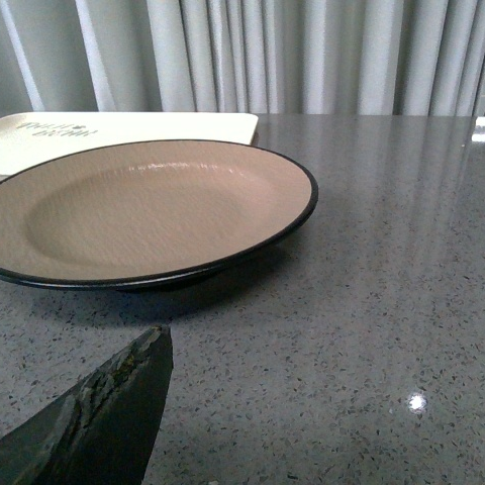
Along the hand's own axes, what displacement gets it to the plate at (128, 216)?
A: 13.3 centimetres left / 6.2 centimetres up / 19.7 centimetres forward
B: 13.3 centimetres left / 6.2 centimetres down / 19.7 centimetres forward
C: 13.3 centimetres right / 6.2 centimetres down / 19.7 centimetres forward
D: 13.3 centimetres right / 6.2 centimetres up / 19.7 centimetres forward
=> B
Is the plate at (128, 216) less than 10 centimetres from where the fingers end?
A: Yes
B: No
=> B
